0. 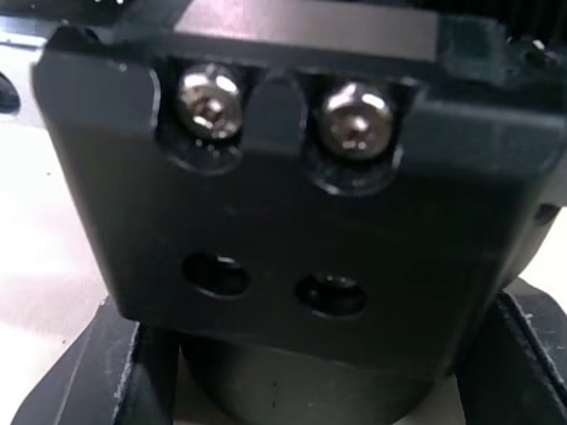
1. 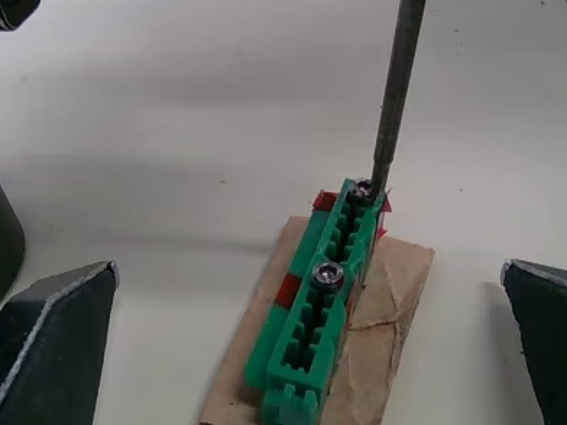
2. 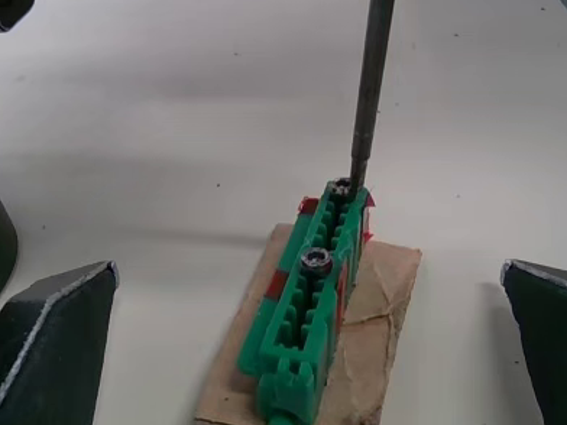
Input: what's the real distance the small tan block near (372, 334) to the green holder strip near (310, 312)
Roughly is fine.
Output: 16 millimetres
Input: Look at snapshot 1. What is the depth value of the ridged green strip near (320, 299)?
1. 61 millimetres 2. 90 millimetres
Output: 2
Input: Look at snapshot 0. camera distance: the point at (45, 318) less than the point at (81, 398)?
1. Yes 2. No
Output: 2
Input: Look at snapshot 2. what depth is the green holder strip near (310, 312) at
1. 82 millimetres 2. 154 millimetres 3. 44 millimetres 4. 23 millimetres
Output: 1
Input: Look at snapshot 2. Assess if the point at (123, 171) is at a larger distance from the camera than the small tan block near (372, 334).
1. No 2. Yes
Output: 2
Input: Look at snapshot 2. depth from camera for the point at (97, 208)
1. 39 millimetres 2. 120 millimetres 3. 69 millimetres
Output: 2
